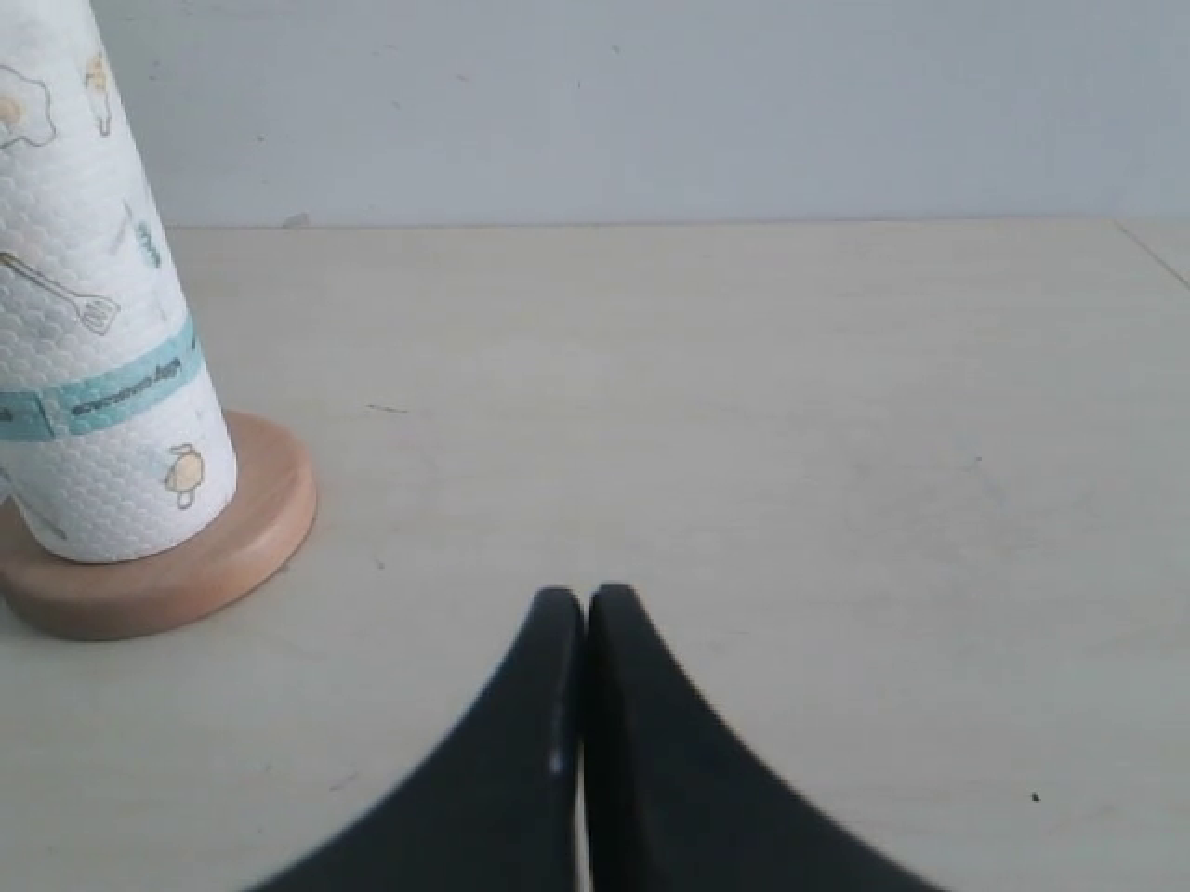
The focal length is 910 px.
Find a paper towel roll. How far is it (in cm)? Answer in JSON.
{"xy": [118, 459], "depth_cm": 33.7}
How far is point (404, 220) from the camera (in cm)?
68.3
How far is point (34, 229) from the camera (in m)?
0.282
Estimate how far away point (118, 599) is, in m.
0.351
